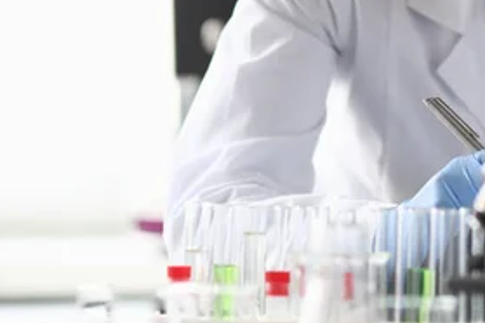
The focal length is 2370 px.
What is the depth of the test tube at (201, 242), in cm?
171.5
